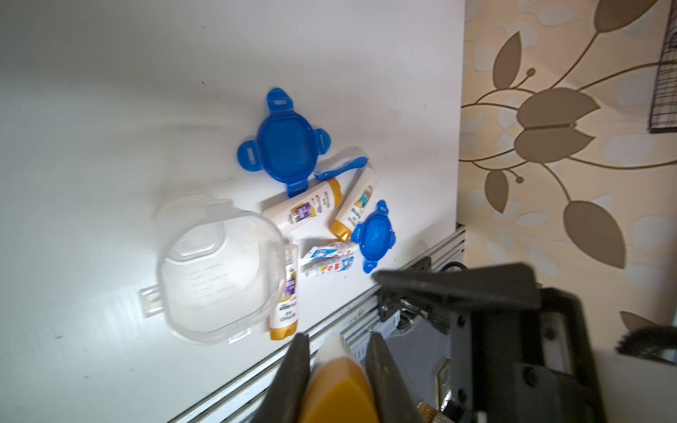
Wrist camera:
Query: I need the width of the bottle at (294,212). I need it in inches.
Result: I'd say 1.5 in.
Query: Looking at this picture, how long is the bottle at (294,212) (inches)?
Result: Maybe 4.0 in.
